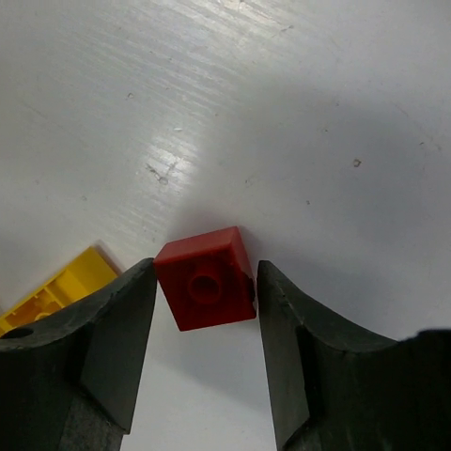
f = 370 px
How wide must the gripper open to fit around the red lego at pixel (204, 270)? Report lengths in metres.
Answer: 0.035 metres.
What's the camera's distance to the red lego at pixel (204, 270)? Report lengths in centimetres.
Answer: 13.6 centimetres.
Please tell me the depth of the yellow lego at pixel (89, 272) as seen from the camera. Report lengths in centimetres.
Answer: 15.7 centimetres.
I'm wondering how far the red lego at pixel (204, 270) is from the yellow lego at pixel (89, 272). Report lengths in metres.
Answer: 0.054 metres.
